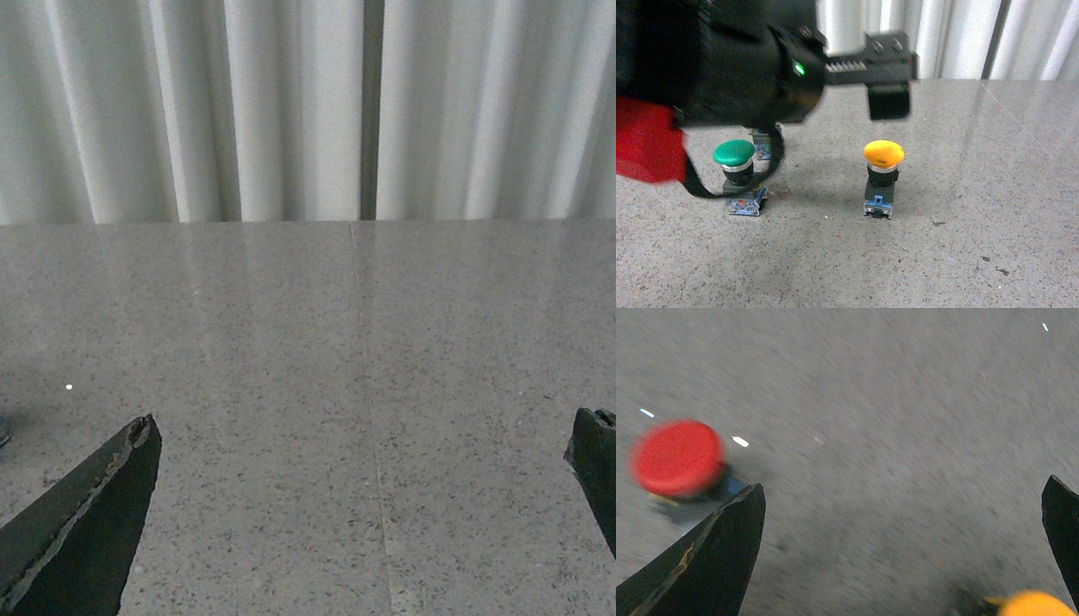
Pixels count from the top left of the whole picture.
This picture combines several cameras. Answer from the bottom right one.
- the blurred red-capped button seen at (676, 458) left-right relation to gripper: Left
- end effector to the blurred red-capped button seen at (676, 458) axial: 0.042 m
